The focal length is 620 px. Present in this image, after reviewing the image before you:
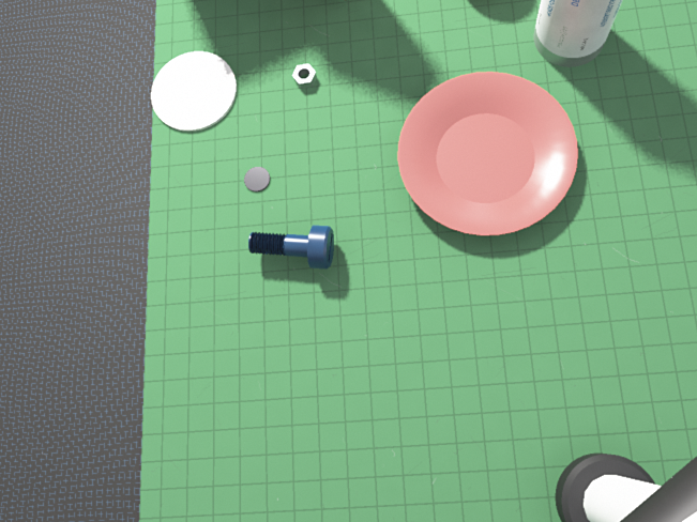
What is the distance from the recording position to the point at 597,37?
542 mm

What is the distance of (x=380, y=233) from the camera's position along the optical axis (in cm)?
56.2

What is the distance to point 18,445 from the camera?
1205mm

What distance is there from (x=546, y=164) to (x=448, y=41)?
161 mm

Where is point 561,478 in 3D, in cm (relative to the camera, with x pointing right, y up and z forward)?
(16.6, -17.0, 47.2)

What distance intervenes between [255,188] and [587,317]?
320 mm

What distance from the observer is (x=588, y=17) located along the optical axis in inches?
20.13

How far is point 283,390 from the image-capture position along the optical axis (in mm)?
536

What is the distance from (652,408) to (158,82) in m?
0.546

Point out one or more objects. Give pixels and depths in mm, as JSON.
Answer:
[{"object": "plate", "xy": [487, 153], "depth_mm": 564}, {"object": "bolt", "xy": [298, 245], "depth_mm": 540}, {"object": "coin", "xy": [257, 179], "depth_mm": 592}, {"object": "coaster", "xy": [194, 91], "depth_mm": 625}]

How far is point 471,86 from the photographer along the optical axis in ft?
1.878

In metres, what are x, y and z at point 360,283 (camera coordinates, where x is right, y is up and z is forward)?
(0.011, -0.021, 0.552)

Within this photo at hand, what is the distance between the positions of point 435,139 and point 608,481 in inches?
12.71

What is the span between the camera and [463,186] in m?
0.559

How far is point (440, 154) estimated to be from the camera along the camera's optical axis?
22.45 inches
